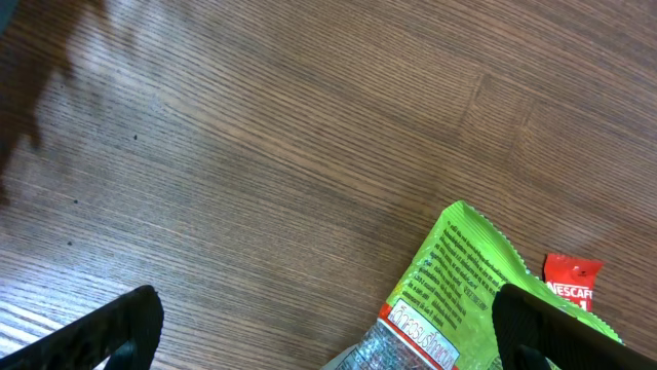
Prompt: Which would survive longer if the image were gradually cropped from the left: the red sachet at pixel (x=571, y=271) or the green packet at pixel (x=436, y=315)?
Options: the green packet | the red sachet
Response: the red sachet

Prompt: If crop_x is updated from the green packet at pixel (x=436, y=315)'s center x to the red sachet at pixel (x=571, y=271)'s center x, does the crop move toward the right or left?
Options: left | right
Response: right

